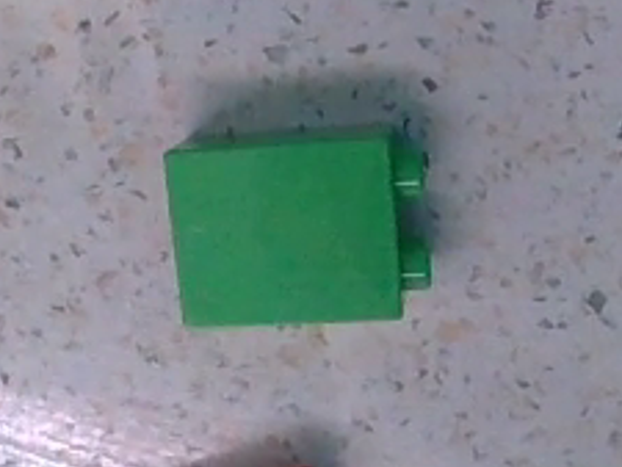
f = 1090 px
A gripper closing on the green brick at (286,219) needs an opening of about 3.8cm.
